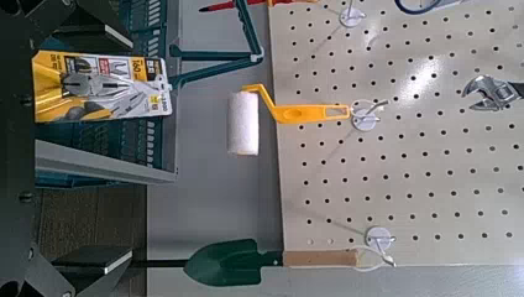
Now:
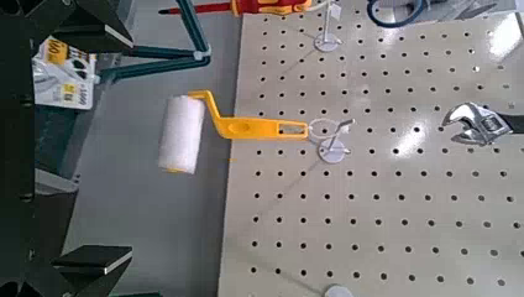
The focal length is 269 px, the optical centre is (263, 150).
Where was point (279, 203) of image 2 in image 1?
[324, 168]
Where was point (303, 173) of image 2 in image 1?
[341, 142]
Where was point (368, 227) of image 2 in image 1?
[399, 180]
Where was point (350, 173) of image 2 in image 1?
[381, 138]
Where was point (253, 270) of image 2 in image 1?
[309, 222]
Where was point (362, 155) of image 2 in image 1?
[390, 121]
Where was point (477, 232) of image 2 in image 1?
[488, 175]
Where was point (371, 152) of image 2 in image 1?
[398, 118]
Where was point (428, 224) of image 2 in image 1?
[447, 173]
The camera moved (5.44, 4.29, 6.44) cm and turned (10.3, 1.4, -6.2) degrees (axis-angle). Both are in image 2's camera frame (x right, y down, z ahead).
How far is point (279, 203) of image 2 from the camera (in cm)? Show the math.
In image 1: (324, 168)
Lens distortion: small
With the camera's turn undone = (324, 168) rotated by (-10.3, -1.4, 6.2) degrees = (314, 224)
Shift in x = 314 - 279 = 35 px
Pixels from centre = 314 - 263 = 51 px
Depth = (focal length * move right - pixels from centre * move ahead) / shift = (269 * 5.44 - 51 * 6.44) / 35 = (1463.36 - 328.44) / 35 = 1134.92 / 35 = 32.4 cm
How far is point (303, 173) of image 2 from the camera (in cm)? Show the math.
In image 1: (341, 142)
Lens distortion: small
With the camera's turn undone = (341, 142) rotated by (-10.3, -1.4, 6.2) degrees = (333, 199)
Shift in x = 333 - 303 = 30 px
Pixels from centre = 333 - 263 = 70 px
Depth = (focal length * move right - pixels from centre * move ahead) / shift = (269 * 5.44 - 70 * 6.44) / 30 = (1463.36 - 450.8) / 30 = 1012.56 / 30 = 33.8 cm
